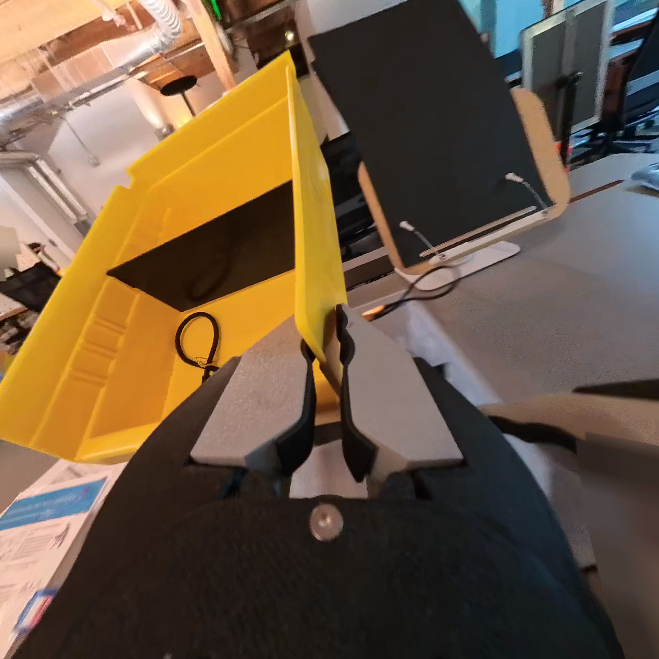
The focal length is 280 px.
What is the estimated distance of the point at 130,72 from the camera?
4.87 metres

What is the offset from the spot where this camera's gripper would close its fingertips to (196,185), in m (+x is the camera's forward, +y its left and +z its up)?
(0.152, 0.146, 0.143)

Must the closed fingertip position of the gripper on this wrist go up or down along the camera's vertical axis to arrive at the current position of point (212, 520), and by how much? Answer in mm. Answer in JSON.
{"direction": "down", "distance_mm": 49}

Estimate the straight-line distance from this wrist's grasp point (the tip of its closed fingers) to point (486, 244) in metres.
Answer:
0.45

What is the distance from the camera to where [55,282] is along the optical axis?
1880 millimetres

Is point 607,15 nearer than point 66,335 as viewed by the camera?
No

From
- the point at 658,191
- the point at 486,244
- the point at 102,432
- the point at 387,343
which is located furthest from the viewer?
the point at 658,191

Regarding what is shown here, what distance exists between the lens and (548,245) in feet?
1.83

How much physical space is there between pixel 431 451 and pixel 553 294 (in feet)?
1.70

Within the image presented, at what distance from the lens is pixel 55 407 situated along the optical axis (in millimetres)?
181

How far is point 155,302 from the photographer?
0.26m

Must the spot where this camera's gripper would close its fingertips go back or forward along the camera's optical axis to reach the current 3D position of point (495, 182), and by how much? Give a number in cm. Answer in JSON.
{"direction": "forward", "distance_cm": 33.5}

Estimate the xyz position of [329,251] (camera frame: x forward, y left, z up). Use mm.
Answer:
(164, 0, 46)

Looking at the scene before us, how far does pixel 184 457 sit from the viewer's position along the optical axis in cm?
6.4

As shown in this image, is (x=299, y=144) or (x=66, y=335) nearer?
(x=299, y=144)

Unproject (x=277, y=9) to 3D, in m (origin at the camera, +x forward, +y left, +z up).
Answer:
(4.703, 0.885, 5.451)

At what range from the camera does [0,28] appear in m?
3.34

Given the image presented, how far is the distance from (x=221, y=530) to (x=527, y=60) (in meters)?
1.20

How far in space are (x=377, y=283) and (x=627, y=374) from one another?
0.45 metres

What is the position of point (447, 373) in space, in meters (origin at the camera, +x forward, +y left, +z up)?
(0.401, -0.171, -0.065)

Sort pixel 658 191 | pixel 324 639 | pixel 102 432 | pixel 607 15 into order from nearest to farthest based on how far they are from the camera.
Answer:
pixel 324 639 → pixel 102 432 → pixel 658 191 → pixel 607 15

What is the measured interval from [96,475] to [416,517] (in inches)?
25.12

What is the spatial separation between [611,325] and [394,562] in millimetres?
494

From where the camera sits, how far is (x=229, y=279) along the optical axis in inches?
9.88

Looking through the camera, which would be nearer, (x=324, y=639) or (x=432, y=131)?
(x=324, y=639)

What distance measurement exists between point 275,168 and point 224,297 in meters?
0.15

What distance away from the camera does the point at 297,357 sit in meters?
0.09
